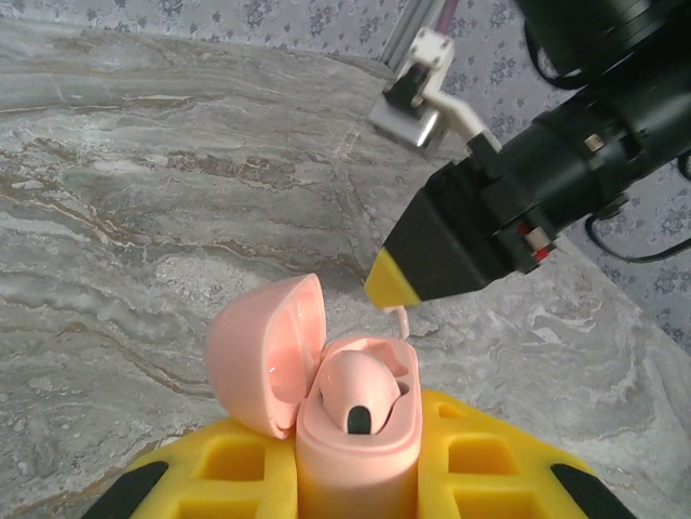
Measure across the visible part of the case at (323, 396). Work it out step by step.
Actual size ~ 3.4 cm
Opposite edges: (216, 396), (420, 396)
Size in pixels = 420 - 216 = 204 px
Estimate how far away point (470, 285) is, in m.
0.212
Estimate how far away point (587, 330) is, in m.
0.475
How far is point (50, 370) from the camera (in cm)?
21.5
